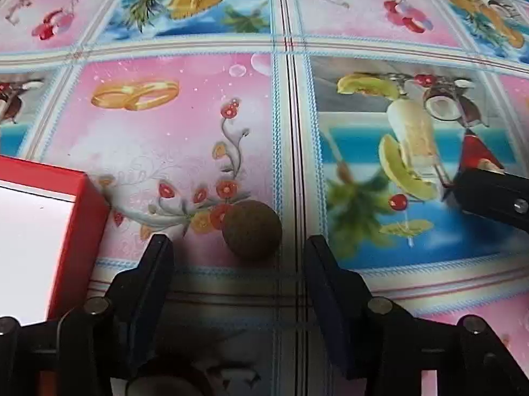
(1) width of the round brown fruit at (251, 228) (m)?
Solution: roughly 0.022 m
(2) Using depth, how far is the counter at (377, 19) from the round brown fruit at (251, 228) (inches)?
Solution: Somewhere around 7.4 in.
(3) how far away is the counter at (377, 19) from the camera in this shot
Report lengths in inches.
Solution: 8.4 in, roughly.
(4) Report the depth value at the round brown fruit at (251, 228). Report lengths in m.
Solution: Approximately 0.114 m.
